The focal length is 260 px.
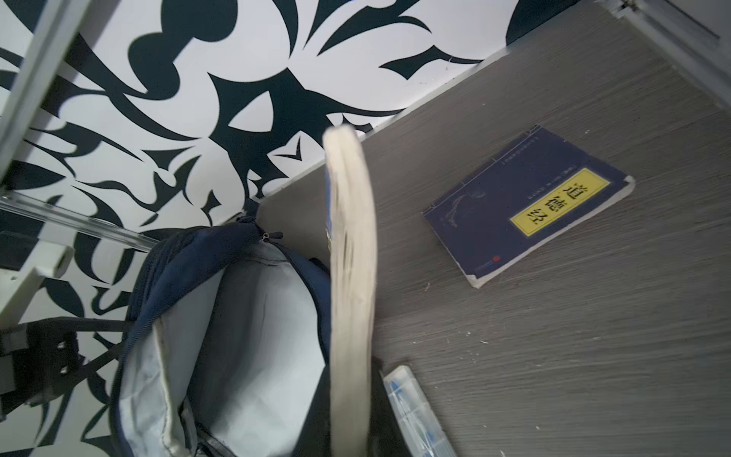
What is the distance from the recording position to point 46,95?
0.444 m

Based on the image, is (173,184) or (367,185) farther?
(173,184)

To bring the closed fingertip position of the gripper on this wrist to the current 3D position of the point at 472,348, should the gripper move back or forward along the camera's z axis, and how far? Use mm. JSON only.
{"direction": "forward", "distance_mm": 207}

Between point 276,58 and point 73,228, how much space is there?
0.732 meters

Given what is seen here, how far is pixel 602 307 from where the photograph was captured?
0.831 feet

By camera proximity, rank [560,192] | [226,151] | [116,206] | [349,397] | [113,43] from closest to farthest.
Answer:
[349,397]
[560,192]
[113,43]
[226,151]
[116,206]

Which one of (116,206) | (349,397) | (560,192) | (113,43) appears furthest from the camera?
(116,206)

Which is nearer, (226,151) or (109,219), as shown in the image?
(226,151)

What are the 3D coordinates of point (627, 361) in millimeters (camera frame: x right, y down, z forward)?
(251, 111, 232)

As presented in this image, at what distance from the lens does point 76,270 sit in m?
0.676

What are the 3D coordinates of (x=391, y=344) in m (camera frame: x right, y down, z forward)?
(0.056, 0.148, 0.355)

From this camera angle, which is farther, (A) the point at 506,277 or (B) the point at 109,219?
(B) the point at 109,219

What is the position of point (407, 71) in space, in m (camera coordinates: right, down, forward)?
(0.103, -0.272, 0.467)

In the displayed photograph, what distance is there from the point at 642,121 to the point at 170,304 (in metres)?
0.544

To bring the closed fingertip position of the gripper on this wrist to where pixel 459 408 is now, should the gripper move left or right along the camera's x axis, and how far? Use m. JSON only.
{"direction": "right", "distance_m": 0.124}

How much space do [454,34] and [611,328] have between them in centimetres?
43.5

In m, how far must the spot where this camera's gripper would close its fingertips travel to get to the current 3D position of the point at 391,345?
0.285

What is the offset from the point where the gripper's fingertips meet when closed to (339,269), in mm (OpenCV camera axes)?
(-3, -39, -16)

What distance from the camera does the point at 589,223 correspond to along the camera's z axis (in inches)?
11.10

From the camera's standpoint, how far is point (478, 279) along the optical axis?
0.993 ft

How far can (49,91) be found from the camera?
1.437ft

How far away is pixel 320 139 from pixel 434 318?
419mm

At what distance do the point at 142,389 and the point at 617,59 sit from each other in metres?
0.647

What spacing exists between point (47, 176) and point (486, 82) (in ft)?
3.061

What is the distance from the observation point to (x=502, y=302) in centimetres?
30.2

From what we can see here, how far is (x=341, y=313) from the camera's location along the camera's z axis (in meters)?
0.075

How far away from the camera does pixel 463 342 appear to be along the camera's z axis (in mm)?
309
